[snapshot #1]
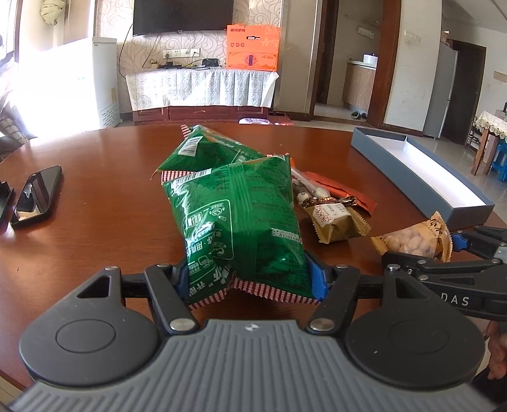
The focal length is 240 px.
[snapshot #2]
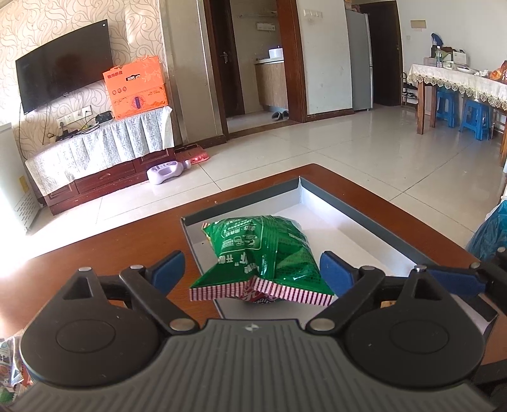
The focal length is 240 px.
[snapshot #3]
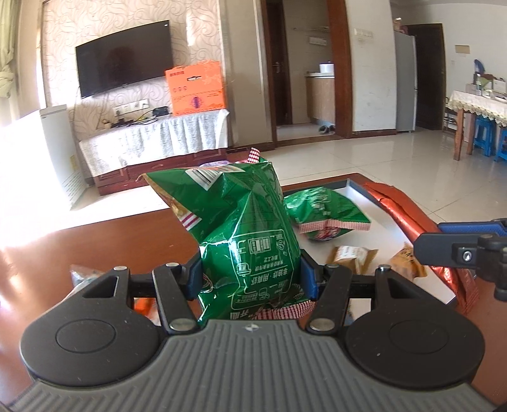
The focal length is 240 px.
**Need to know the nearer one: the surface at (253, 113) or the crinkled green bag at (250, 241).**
the crinkled green bag at (250, 241)

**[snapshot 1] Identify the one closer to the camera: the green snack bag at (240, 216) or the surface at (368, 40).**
the green snack bag at (240, 216)

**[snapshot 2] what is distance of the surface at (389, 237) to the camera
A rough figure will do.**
19 cm

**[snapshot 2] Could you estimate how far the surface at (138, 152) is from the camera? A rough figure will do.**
153 cm

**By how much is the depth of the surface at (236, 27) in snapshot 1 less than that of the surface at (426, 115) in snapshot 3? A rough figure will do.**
190 cm

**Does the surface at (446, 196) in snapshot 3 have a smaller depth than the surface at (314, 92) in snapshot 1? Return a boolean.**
true

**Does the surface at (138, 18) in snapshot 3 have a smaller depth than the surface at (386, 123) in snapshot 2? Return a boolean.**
true

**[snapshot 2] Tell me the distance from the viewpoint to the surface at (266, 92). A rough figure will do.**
329 cm

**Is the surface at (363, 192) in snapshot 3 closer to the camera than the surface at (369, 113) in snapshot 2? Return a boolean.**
true

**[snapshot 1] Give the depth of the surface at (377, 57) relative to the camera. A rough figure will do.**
228 cm

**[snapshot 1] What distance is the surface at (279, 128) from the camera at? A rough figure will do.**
53 cm

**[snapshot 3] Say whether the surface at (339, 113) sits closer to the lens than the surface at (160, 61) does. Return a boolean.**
false

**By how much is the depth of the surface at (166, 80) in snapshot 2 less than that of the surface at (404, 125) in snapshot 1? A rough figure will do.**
88 cm

